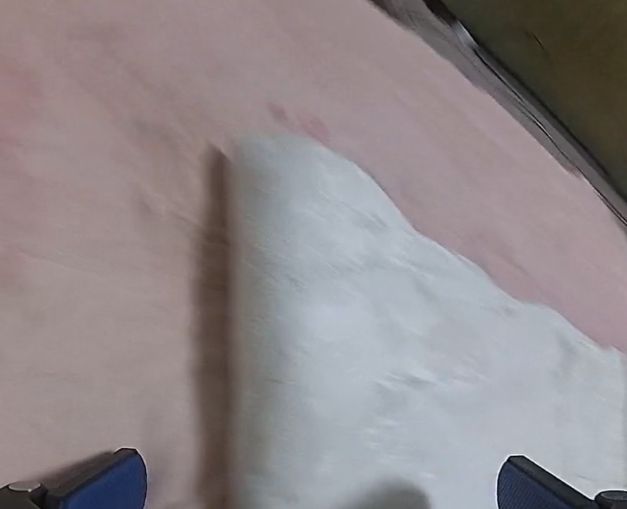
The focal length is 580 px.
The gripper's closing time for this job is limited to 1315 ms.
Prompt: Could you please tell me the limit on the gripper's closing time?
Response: 1315 ms

Prompt: What is the distance between the spot at pixel (x=166, y=467) and the point located at (x=571, y=38), measured point to point? Give it in millimetres. Format: JSON
Response: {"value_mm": 1716}

Prompt: distance camera the spot at pixel (x=166, y=467)
Give it in millimetres. Format: JSON
Response: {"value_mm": 132}

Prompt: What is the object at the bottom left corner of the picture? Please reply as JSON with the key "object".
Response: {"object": "gripper finger"}

Prompt: Which is at less depth: the point located at (x=571, y=38) or the spot at pixel (x=187, y=258)? Format: JSON
Response: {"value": "spot at pixel (x=187, y=258)"}

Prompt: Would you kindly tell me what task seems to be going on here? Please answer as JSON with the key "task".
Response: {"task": "handling a piece of cloth laid on a pink surface"}

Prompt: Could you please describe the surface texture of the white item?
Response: Soft and slightly wrinkled

